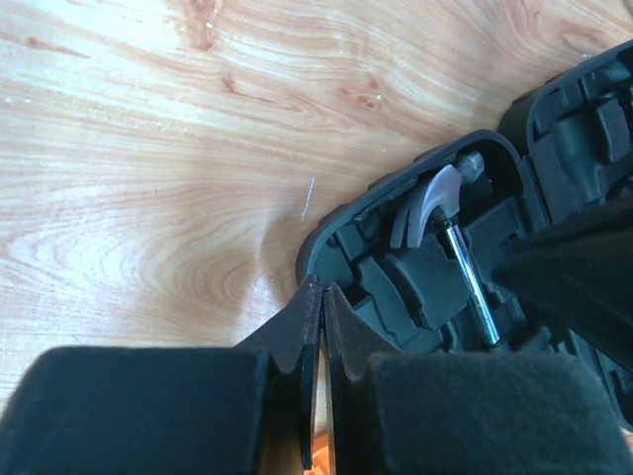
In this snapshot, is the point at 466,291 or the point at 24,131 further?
the point at 466,291

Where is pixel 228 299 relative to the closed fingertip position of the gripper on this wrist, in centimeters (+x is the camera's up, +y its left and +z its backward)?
(-1.0, 4.4, -3.7)

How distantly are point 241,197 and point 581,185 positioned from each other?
223mm

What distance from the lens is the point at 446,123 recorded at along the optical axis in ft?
0.753

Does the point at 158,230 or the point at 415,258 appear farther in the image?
the point at 415,258

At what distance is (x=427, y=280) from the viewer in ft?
0.651

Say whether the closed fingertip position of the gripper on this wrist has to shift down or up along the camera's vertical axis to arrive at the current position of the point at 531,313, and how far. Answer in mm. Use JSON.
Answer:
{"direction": "down", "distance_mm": 26}

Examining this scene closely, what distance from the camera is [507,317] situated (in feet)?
0.761

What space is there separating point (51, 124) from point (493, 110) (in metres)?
0.238

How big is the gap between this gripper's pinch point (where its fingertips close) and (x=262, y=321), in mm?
58

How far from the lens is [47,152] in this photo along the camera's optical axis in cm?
15.5

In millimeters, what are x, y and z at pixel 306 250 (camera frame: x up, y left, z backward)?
(-5, 8, -184)

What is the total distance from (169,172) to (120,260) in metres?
0.044

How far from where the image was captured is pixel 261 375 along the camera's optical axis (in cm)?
3.7

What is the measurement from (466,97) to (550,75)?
0.251 feet

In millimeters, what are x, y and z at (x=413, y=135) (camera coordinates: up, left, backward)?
(61, -52, -221)

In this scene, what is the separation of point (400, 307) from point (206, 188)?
11.3 centimetres

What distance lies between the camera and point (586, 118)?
9.90 inches

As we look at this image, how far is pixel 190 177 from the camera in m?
0.176

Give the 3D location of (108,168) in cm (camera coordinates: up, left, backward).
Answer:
(3.1, 9.1, -16.3)

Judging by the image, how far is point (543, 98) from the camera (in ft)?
0.718

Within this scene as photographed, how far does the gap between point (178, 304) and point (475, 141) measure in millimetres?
167

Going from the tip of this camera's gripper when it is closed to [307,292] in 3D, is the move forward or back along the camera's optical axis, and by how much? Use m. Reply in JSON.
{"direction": "back", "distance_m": 0.023}

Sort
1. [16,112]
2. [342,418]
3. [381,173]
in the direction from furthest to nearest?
1. [381,173]
2. [16,112]
3. [342,418]

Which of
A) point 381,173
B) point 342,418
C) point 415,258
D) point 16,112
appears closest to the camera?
point 342,418

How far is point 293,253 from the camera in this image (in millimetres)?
198
